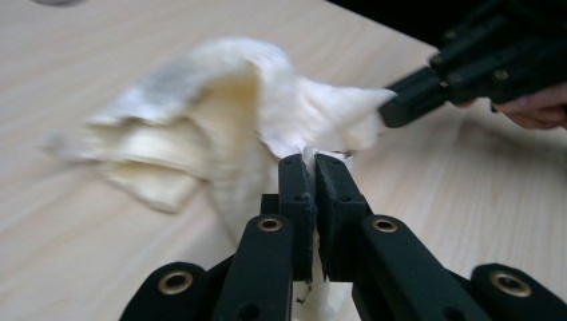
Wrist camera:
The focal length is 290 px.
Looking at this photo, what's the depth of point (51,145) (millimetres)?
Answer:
186 mm
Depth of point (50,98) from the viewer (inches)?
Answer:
8 in
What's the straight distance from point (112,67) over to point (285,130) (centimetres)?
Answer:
18 cm
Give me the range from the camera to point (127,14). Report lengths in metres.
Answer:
0.30 m
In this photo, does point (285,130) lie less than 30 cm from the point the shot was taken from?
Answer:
yes
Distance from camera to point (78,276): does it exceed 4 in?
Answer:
yes
